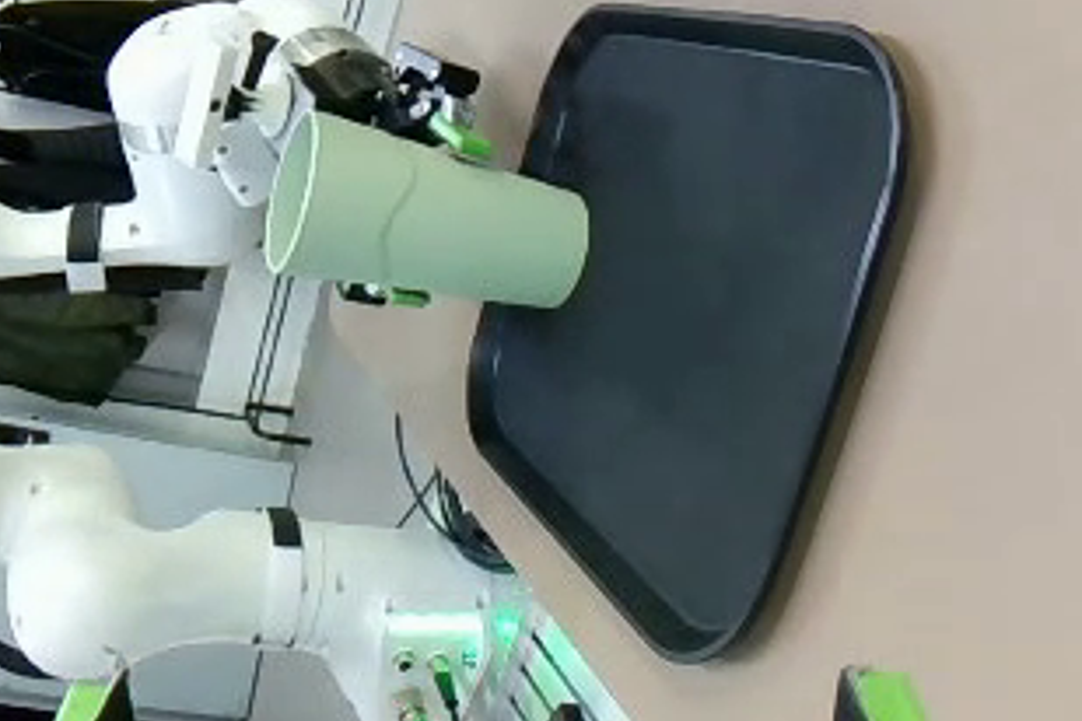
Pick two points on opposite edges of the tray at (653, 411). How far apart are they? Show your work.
Physical size ≈ 26.5 cm
Edges: (604, 589), (758, 18)
Apparent size = √((758 − 604)² + (589 − 18)²) = 591 px
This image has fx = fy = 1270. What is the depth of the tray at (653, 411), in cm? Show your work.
Distance = focal length × physical size ÷ apparent size = 1270 × 26.5 ÷ 591 = 56.9 cm
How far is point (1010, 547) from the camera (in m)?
0.362
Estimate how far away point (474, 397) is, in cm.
75.4
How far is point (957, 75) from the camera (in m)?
0.420
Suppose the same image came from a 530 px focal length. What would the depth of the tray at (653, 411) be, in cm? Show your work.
Distance = focal length × physical size ÷ apparent size = 530 × 26.5 ÷ 591 = 23.8 cm
